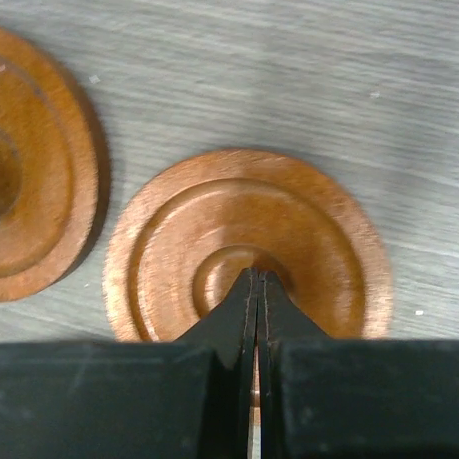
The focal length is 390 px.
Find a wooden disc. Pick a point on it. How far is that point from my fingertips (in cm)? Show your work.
Where the fingertips would meet: pixel (257, 278), depth ≈ 14.9 cm
Wooden disc: pixel (25, 132), depth ≈ 14.6 cm
Forward = object depth - fingertip depth = 14.6 - 14.9 = -0.3 cm
Right of the fingertips ≈ -8.7 cm
Down from the fingertips ≈ -5.5 cm
Distance = √(forward² + right² + down²) = √((-0.3)² + (-8.7)² + (-5.5)²) = 10.3 cm
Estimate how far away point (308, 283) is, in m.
0.14
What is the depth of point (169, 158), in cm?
15.1
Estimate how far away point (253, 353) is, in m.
0.09
